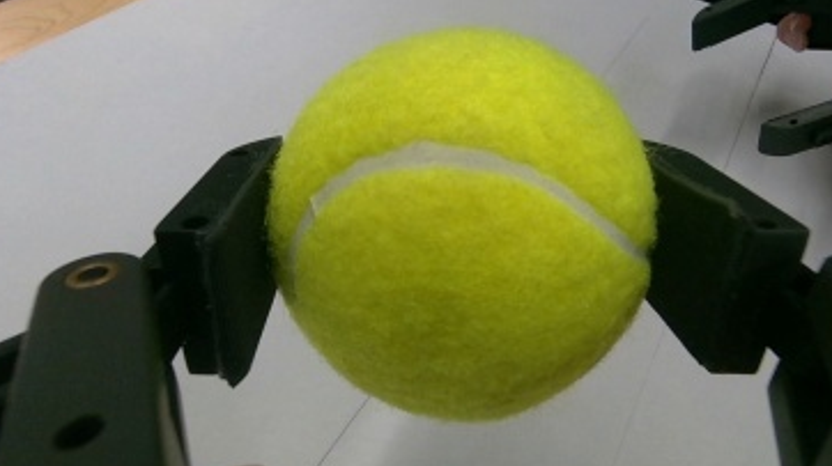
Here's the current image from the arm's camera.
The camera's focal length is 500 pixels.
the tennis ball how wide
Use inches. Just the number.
2
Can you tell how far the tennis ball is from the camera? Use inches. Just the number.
2
